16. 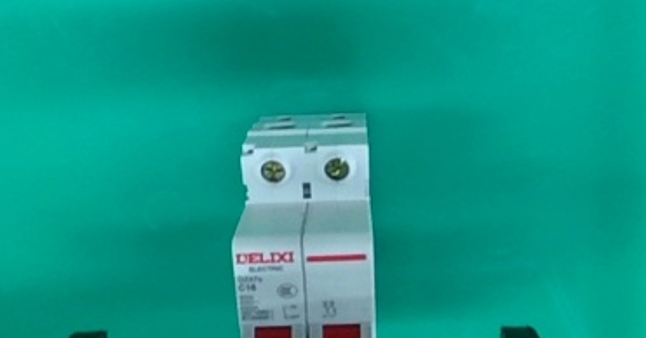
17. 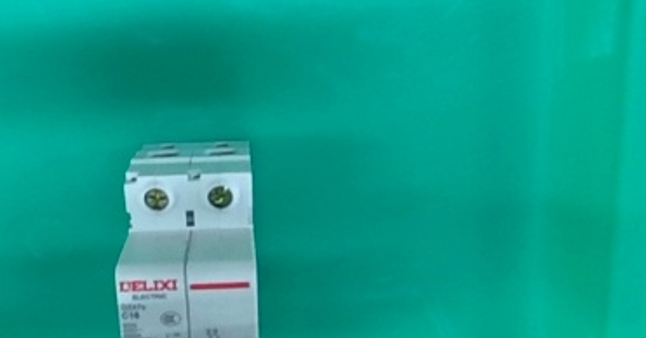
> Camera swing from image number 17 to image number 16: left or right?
left
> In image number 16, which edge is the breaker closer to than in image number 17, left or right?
right
